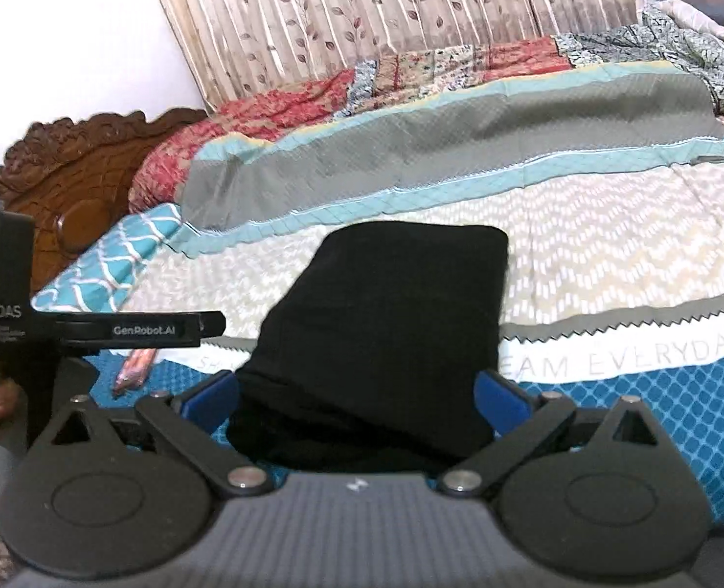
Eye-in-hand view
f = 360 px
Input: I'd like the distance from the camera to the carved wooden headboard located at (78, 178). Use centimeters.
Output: 91.2 centimeters.
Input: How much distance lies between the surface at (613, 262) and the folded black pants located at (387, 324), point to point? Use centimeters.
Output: 22.1 centimeters.
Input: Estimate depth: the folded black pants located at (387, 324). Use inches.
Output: 10.2 inches.
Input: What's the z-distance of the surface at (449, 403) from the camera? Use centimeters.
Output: 21.4 centimeters.
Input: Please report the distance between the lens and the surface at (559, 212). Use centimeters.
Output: 38.6 centimeters.
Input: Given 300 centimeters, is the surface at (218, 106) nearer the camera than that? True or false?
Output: True.
